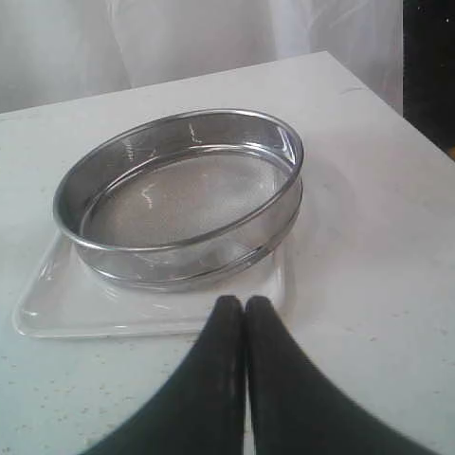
In the left-right direction, the sieve at pixel <181, 194> is displaced from the claw by 2 inches left.
The approach-axis offset between the TCP and the sieve at pixel <181, 194> is 13 inches.
To bring the tool in line with the tray at pixel <64, 301>, nudge it left.
